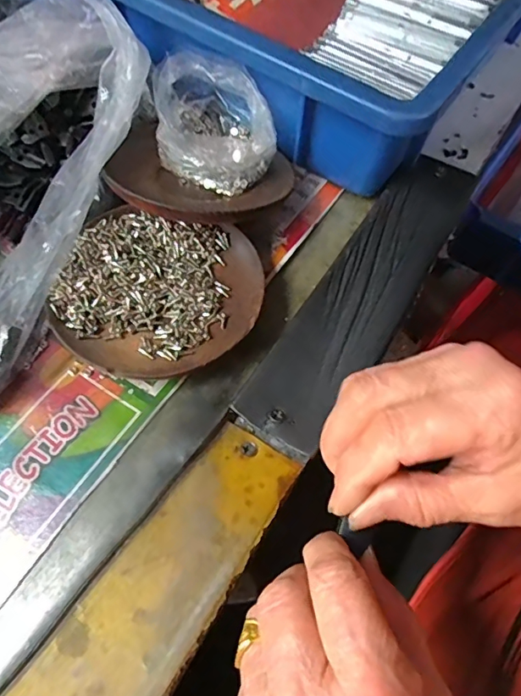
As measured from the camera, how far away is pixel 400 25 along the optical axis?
0.355m

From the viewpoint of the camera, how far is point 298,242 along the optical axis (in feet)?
1.019

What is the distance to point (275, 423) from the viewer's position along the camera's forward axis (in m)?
0.244

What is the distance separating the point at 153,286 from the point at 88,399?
0.071 metres

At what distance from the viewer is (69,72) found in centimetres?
30.2

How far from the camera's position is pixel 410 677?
0.466 feet

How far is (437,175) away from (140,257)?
0.669 ft

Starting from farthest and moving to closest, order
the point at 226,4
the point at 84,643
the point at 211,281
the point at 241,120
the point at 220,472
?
the point at 226,4
the point at 241,120
the point at 211,281
the point at 220,472
the point at 84,643

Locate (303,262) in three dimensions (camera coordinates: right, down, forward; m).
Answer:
(0.027, -0.053, 0.307)

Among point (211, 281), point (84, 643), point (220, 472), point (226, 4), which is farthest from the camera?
point (226, 4)

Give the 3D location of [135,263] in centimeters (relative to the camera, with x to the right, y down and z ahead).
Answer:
(-7.0, -4.7, 27.5)

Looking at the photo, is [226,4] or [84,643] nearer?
[84,643]

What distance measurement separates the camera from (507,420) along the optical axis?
16.8cm

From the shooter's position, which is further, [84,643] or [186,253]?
[186,253]

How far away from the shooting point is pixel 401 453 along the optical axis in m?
0.175

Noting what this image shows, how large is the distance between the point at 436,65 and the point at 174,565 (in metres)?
0.359

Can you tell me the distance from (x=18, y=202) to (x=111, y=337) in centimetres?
11.8

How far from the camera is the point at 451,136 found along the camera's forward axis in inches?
14.61

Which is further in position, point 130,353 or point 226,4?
point 226,4

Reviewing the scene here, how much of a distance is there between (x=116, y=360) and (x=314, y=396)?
10.3 cm

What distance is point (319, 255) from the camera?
1.020ft

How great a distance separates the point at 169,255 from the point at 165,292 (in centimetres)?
2.6

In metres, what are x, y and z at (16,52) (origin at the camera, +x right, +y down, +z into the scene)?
(-0.139, -0.168, 0.284)
